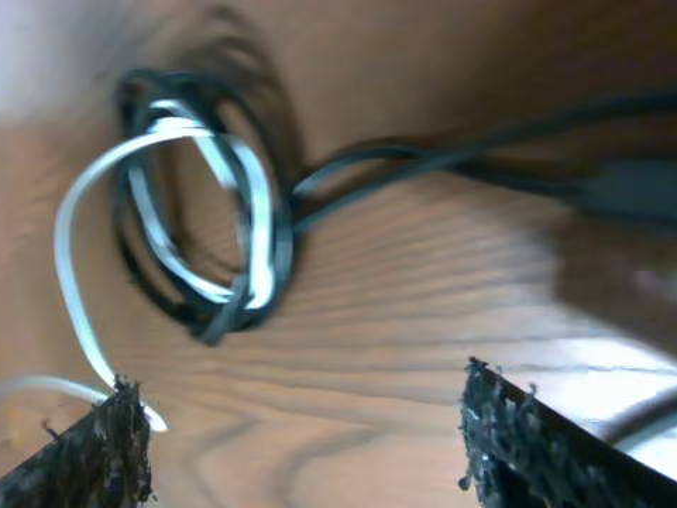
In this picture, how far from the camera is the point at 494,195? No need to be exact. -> ~12 centimeters
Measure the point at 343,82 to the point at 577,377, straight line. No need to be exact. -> ~10 centimeters
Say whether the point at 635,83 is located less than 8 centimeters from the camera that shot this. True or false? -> False
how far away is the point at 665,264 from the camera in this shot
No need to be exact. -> ~10 centimeters
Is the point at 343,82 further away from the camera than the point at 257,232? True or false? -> False
